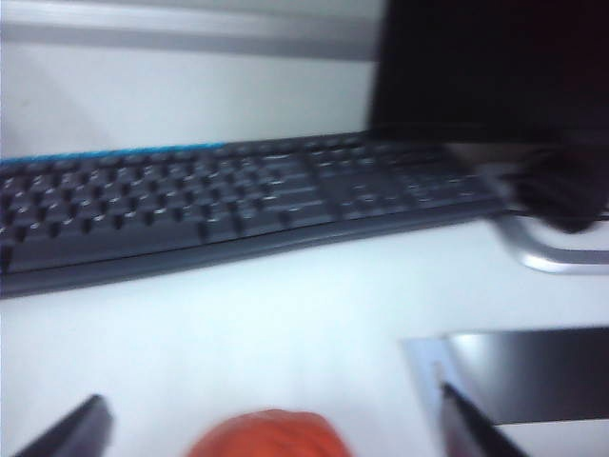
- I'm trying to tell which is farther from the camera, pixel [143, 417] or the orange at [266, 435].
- pixel [143, 417]
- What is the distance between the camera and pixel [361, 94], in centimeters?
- It's about 46.4 cm away.
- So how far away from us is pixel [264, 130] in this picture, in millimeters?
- Pixel [264, 130] sits about 474 mm away.
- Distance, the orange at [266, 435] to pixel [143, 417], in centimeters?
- Around 9.8 cm, point to point.
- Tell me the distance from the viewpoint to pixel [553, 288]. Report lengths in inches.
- It's roughly 12.5 in from the lens.
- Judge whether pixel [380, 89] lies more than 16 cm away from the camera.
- Yes
